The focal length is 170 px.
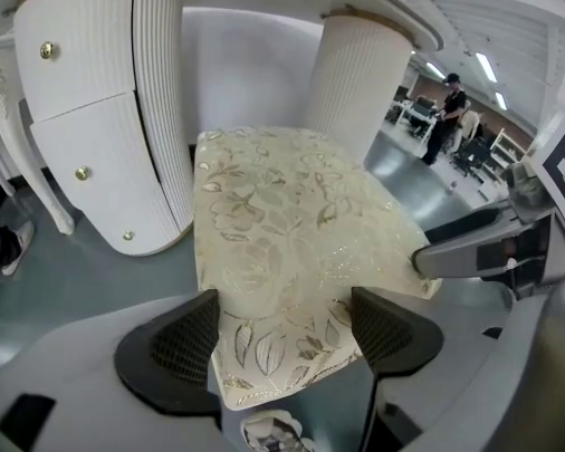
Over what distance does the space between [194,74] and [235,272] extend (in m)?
0.825

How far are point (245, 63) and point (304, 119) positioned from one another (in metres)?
0.397

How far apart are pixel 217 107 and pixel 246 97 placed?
0.144 meters

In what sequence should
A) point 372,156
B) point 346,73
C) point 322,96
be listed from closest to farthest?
1. point 346,73
2. point 322,96
3. point 372,156

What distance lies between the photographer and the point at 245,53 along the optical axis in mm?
477

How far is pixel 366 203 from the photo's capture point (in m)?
0.132

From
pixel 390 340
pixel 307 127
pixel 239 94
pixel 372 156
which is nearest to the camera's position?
pixel 390 340

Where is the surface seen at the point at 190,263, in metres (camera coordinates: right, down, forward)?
(-0.291, 0.125, 0.495)

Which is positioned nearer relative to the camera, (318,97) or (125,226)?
(125,226)

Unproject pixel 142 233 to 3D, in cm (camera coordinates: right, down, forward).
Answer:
(-37.7, 3.0, 38.0)

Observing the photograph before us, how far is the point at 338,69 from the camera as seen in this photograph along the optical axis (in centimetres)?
32.8

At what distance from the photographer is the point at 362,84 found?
1.090 ft

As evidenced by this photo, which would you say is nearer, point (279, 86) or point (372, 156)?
point (279, 86)

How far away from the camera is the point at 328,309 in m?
0.092

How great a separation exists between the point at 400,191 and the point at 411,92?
5422 mm

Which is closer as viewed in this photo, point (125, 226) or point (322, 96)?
point (125, 226)

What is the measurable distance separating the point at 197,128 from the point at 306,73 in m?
0.602

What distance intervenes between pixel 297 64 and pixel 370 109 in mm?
486

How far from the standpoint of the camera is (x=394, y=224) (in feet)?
0.416

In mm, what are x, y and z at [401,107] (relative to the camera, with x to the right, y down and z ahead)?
(3579, -3424, 3670)

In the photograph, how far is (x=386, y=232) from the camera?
0.122 metres

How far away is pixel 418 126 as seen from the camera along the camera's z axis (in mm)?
3535

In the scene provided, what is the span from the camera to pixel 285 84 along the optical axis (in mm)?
640
